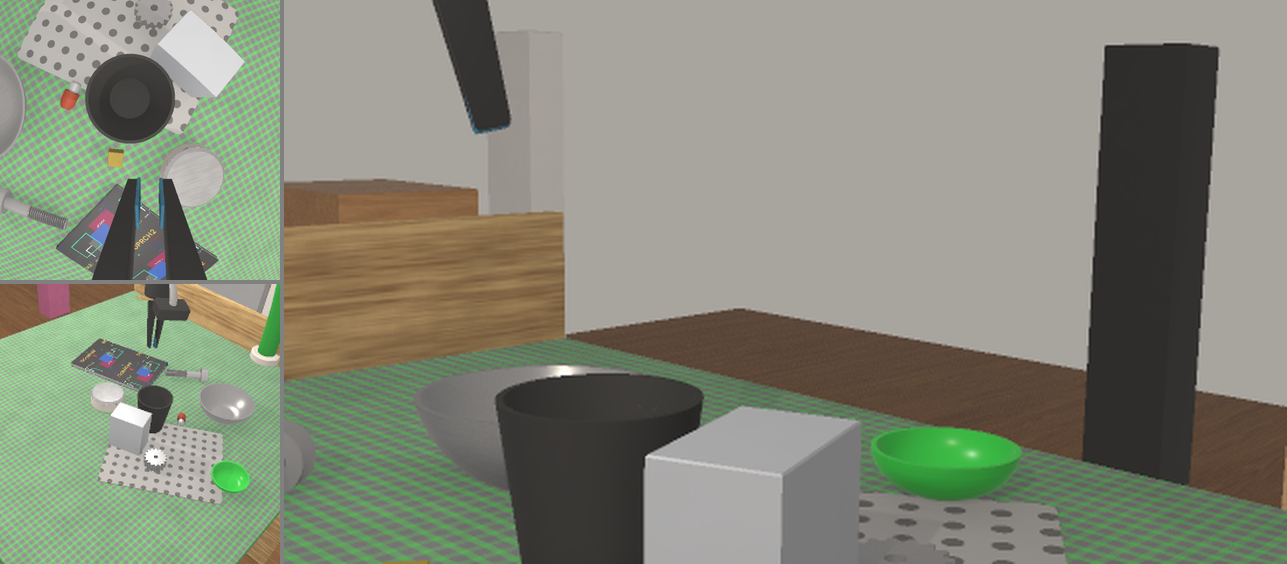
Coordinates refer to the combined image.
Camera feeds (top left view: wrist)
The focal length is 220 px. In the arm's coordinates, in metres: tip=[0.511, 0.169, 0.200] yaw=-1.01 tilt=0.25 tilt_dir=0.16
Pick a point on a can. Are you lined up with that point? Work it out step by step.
Can: pixel (194, 174)
Spot straight below the gripper: (135, 129)
Offset right in the picture ≈ 0.072 m
Offset up in the picture ≈ -0.054 m
Picture right, in the arm's axes = (cos(yaw), sin(yaw)) = (cos(-1.01), sin(-1.01)) = (0.532, -0.847)
Picture up, in the arm's axes = (-sin(yaw), cos(yaw)) = (0.847, 0.532)
Move = offset right * picture right + offset up * picture up = 0.072 * (0.532, -0.847) + (-0.054) * (0.847, 0.532) = (-0.007, -0.090) m
New position = tip + move = (0.511, 0.169) + (-0.007, -0.090) = (0.504, 0.079) m
Distance to move = sqrt((-0.007)^2 + (-0.090)^2) = 0.090 m
Lined up (within 0.02 m)? 0.090 >= 0.02, so no
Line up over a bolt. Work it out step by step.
Bolt: pixel (6, 202)
Spot straight below the gripper: (135, 129)
Offset right in the picture ≈ -0.193 m
Offset up in the picture ≈ -0.103 m
Picture right, in the arm's axes = (cos(yaw), sin(yaw)) = (cos(-1.01), sin(-1.01)) = (0.532, -0.847)
Picture up, in the arm's axes = (-sin(yaw), cos(yaw)) = (0.847, 0.532)
Move = offset right * picture right + offset up * picture up = -0.193 * (0.532, -0.847) + (-0.103) * (0.847, 0.532) = (-0.190, 0.109) m
New position = tip + move = (0.511, 0.169) + (-0.190, 0.109) = (0.321, 0.278) m
Distance to move = sqrt((-0.190)^2 + 0.109^2) = 0.219 m
Lined up to begin with (within 0.02 m)? 0.219 >= 0.02, so no
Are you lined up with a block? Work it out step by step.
Block: pixel (115, 158)
Spot straight below the gripper: (135, 129)
Offset right in the picture ≈ -0.026 m
Offset up in the picture ≈ -0.034 m
Picture right, in the arm's axes = (cos(yaw), sin(yaw)) = (cos(-1.01), sin(-1.01)) = (0.532, -0.847)
Picture up, in the arm's axes = (-sin(yaw), cos(yaw)) = (0.847, 0.532)
Move = offset right * picture right + offset up * picture up = -0.026 * (0.532, -0.847) + (-0.034) * (0.847, 0.532) = (-0.043, 0.004) m
New position = tip + move = (0.511, 0.169) + (-0.043, 0.004) = (0.468, 0.173) m
Distance to move = sqrt((-0.043)^2 + 0.004^2) = 0.043 m
Lined up (within 0.02 m)? 0.043 >= 0.02, so no
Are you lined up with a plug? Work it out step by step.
Plug: pixel (70, 96)
Spot straight below the gripper: (135, 129)
Offset right in the picture ≈ -0.082 m
Offset up in the picture ≈ 0.044 m
Picture right, in the arm's axes = (cos(yaw), sin(yaw)) = (cos(-1.01), sin(-1.01)) = (0.532, -0.847)
Picture up, in the arm's axes = (-sin(yaw), cos(yaw)) = (0.847, 0.532)
Move = offset right * picture right + offset up * picture up = -0.082 * (0.532, -0.847) + 0.044 * (0.847, 0.532) = (-0.006, 0.093) m
New position = tip + move = (0.511, 0.169) + (-0.006, 0.093) = (0.505, 0.262) m
Distance to move = sqrt((-0.006)^2 + 0.093^2) = 0.093 m
Lined up (within 0.02 m)? 0.093 >= 0.02, so no
